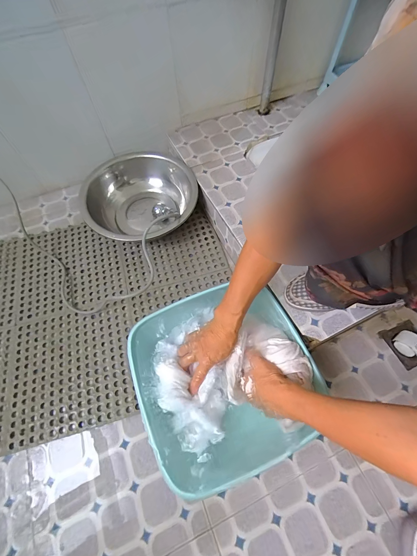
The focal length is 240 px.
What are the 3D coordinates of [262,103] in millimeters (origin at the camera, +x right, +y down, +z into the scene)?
(192, -620, 862)

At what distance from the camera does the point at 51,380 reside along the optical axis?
57.1 centimetres

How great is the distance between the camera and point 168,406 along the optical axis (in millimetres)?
439

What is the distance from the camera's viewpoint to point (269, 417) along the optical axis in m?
0.431

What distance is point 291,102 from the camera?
2.960 ft

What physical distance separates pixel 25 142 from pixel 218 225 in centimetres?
98.2

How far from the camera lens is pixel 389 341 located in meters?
0.597

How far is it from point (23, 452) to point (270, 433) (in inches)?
20.14

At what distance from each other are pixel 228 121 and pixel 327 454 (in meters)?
0.996

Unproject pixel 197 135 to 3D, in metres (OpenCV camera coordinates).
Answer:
(-0.038, -0.480, 0.814)

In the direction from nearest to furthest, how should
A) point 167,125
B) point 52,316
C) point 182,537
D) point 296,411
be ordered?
point 296,411 < point 182,537 < point 52,316 < point 167,125

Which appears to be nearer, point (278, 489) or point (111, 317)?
point (278, 489)

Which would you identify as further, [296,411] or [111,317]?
[111,317]

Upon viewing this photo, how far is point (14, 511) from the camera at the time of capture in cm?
46.6

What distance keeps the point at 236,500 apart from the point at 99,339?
445 mm

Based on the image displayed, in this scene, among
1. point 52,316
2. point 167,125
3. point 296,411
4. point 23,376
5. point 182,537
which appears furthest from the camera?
point 167,125

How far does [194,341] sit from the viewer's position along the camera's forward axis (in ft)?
1.608

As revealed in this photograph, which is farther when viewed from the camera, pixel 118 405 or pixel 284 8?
pixel 284 8

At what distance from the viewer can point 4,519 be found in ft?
1.512

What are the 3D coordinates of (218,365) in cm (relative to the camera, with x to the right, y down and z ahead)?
(1.9, 17.1, 47.4)

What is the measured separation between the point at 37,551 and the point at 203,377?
426 millimetres

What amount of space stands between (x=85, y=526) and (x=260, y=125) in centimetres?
114.6

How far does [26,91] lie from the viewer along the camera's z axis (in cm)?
84.1
